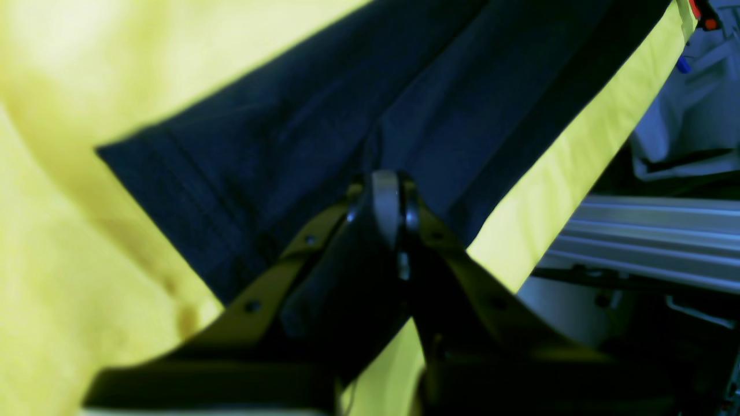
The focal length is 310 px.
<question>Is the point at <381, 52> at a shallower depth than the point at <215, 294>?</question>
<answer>No</answer>
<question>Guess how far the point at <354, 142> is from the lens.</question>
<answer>~0.173 meters</answer>
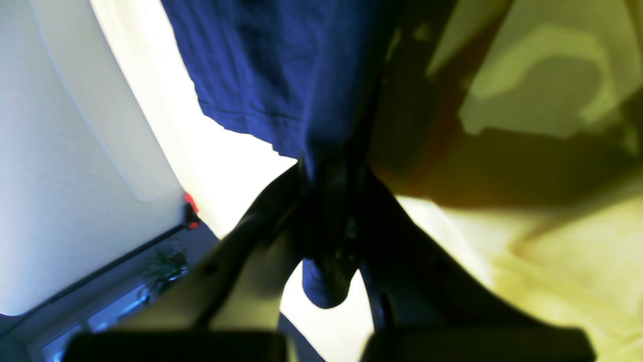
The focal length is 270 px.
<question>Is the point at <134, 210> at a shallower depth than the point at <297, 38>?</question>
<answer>No</answer>
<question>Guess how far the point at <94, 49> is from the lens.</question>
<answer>~0.542 meters</answer>
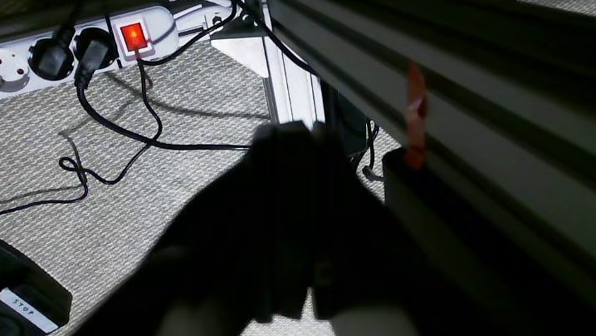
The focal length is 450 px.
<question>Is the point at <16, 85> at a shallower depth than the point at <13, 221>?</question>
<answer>Yes</answer>
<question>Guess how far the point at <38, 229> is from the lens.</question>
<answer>~0.640 meters</answer>
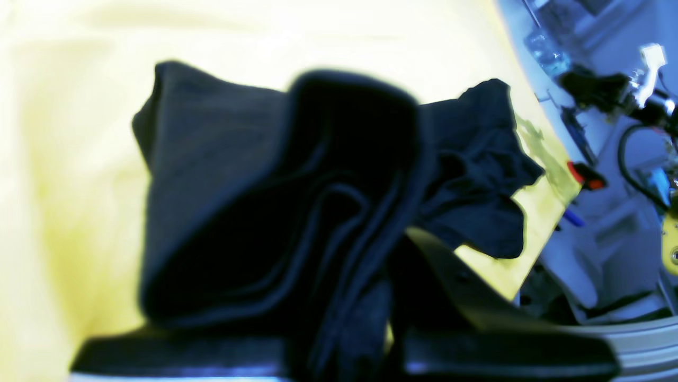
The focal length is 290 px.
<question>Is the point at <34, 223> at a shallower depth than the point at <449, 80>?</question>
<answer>Yes</answer>
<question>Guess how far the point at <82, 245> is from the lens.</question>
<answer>~0.150 meters</answer>
